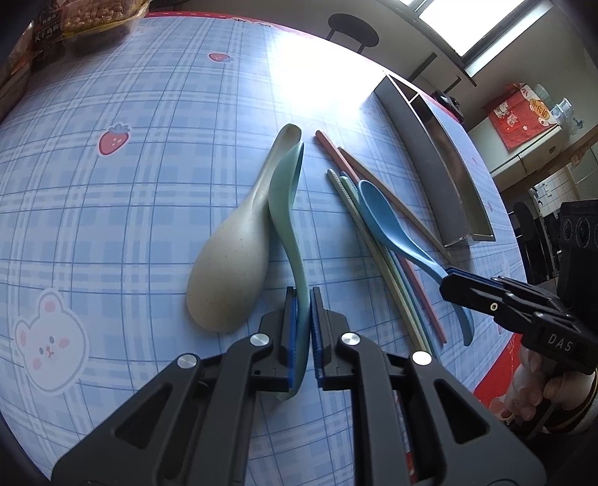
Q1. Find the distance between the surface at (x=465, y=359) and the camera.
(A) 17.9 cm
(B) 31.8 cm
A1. (A) 17.9 cm

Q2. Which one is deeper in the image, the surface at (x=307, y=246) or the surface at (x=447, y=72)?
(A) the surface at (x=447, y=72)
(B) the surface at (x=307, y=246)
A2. (A) the surface at (x=447, y=72)

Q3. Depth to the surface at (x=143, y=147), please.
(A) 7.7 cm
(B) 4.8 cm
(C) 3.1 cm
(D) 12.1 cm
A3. (D) 12.1 cm

